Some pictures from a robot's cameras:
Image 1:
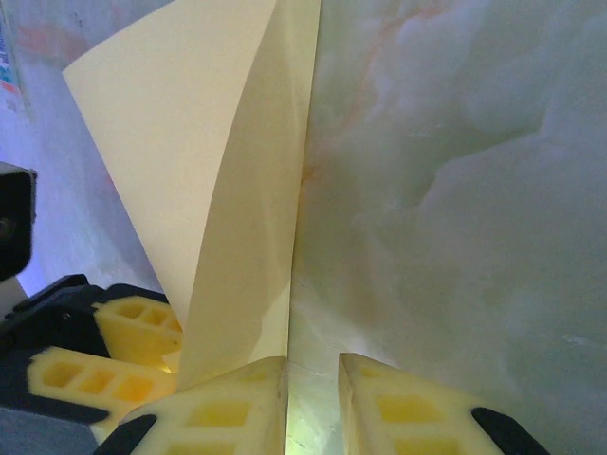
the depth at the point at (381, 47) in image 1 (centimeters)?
7.6 cm
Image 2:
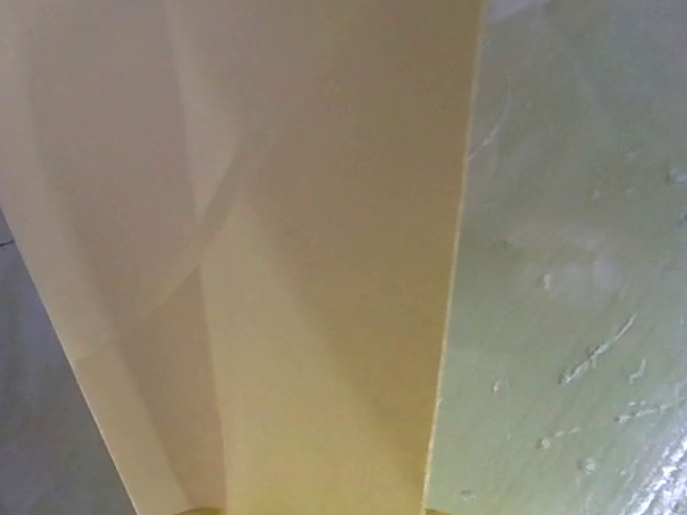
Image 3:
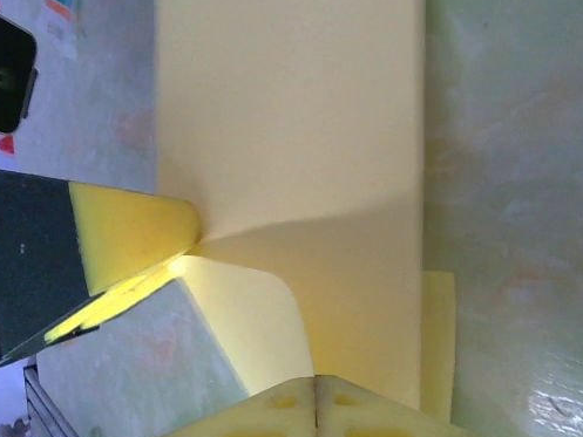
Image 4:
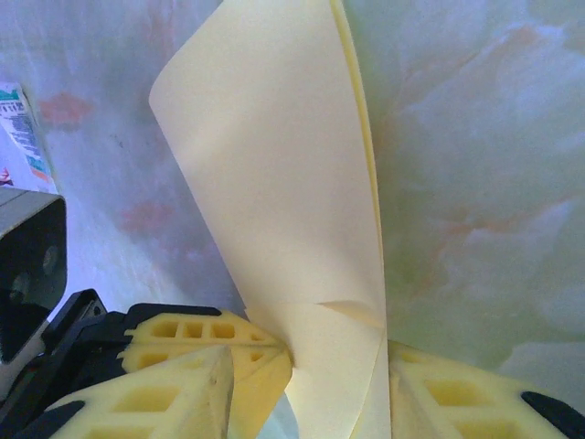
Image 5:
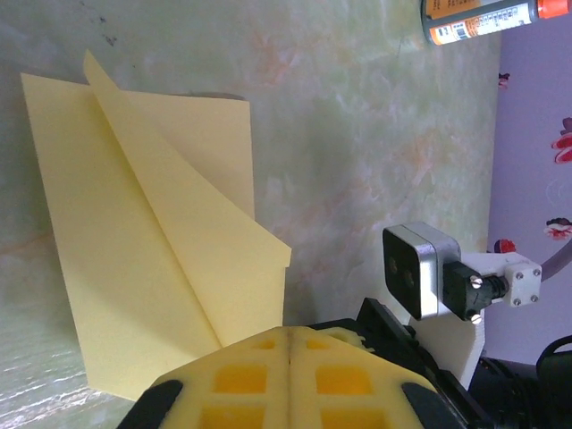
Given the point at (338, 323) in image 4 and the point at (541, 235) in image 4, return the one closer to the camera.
the point at (541, 235) in image 4
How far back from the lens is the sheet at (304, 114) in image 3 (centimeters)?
15.3 cm
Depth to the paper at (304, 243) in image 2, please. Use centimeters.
10.7 cm
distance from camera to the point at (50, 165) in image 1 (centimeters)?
33.2 cm
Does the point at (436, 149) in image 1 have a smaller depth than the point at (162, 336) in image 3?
yes
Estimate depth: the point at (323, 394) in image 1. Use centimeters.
12.2 cm
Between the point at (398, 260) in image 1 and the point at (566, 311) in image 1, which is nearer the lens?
the point at (566, 311) in image 1
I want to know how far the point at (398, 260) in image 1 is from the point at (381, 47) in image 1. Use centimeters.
4.7 cm
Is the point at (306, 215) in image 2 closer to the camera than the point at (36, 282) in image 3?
yes
